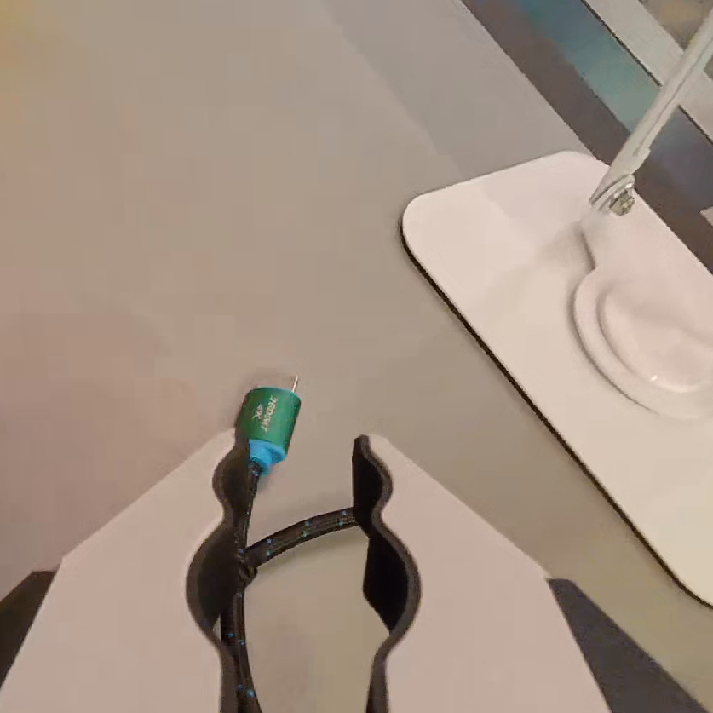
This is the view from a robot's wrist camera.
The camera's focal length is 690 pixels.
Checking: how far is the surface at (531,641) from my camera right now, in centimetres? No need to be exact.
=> around 8 centimeters
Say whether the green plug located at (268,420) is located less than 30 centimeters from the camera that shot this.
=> yes
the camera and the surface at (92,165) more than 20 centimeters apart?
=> yes
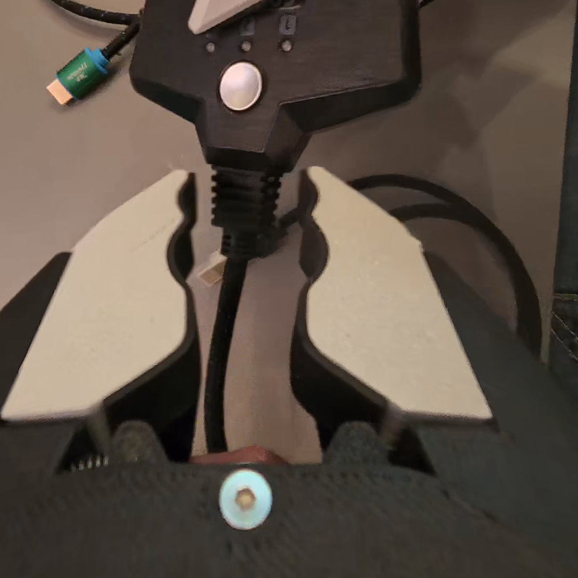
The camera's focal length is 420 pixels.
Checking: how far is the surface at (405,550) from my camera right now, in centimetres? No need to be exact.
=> around 5 centimeters
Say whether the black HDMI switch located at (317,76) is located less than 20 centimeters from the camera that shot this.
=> yes
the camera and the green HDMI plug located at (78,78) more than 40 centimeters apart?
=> no
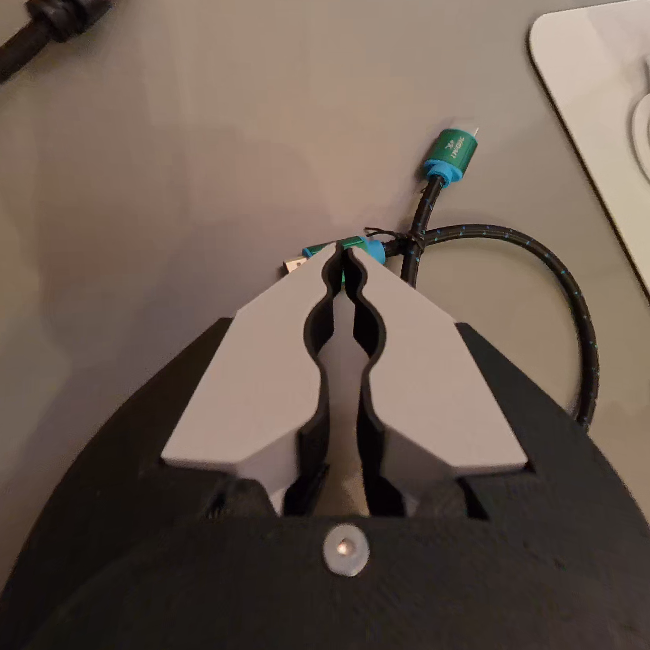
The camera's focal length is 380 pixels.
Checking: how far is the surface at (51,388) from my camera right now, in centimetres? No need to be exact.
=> around 13 centimeters
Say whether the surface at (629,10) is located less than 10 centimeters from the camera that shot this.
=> no
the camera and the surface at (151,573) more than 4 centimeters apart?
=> yes
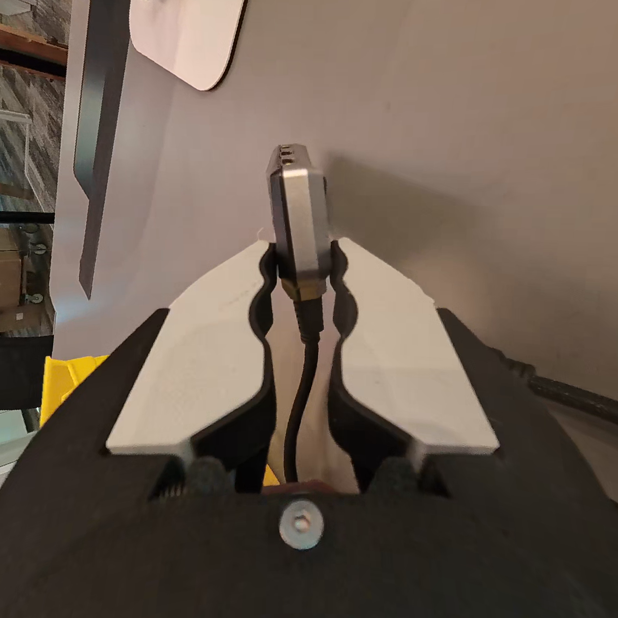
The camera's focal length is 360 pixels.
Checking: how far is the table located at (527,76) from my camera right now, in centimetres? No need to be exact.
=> around 12 centimeters
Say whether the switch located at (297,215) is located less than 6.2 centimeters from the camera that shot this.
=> no
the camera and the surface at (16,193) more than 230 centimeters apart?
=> yes
